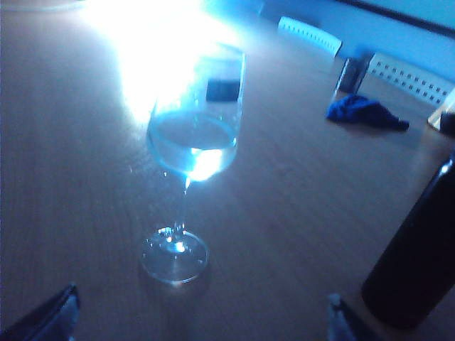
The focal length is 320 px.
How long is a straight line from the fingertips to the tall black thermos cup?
10.9 in

